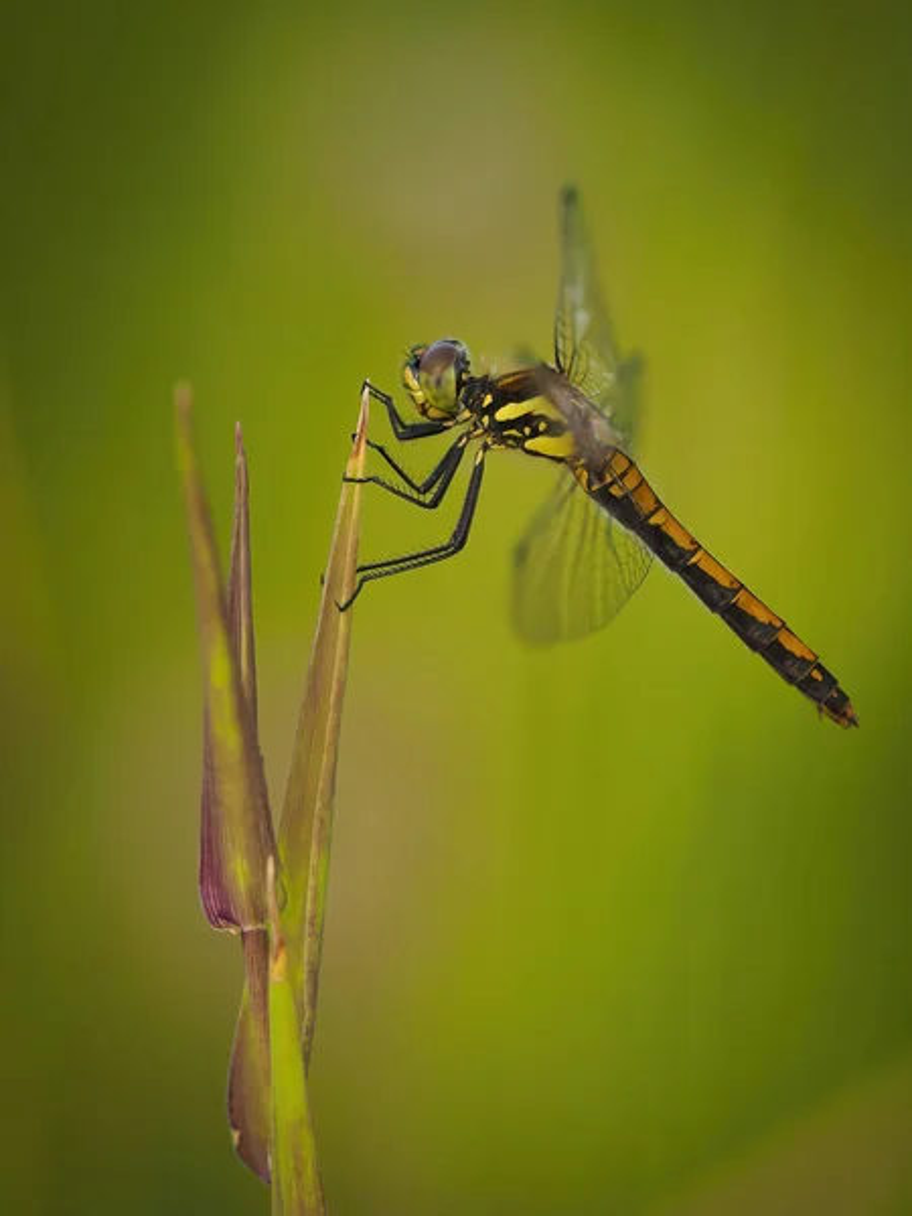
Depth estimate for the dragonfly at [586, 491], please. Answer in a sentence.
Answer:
The dragonfly at [586, 491] has a depth from the camera of 9.6 centimeters.
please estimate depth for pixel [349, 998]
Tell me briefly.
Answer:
Pixel [349, 998] lies at roughly 9.7 centimeters from the camera.
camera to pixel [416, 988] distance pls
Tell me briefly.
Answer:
The depth at pixel [416, 988] is 9.8 centimeters.
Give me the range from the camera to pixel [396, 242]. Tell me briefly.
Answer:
The range from the camera to pixel [396, 242] is 9.5 centimeters.
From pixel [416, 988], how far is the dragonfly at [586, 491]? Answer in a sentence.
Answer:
The real-world distance between pixel [416, 988] and the dragonfly at [586, 491] is approximately 2.9 centimeters.
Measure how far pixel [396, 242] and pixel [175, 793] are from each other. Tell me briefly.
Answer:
From pixel [396, 242] to pixel [175, 793] it is 3.2 centimeters.
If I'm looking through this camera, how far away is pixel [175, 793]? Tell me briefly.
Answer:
The distance from the camera to pixel [175, 793] is 9.6 centimeters.
